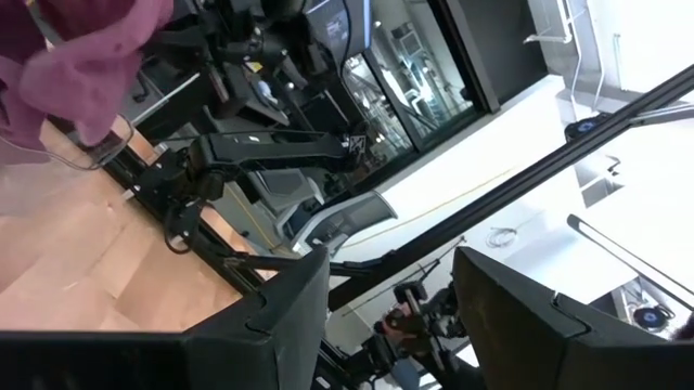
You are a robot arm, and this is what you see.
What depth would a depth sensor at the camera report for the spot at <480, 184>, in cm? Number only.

312

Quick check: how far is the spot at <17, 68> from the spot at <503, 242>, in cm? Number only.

323

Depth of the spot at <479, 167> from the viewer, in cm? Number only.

308

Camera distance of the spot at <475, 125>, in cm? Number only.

304

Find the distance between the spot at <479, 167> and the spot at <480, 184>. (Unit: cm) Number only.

16

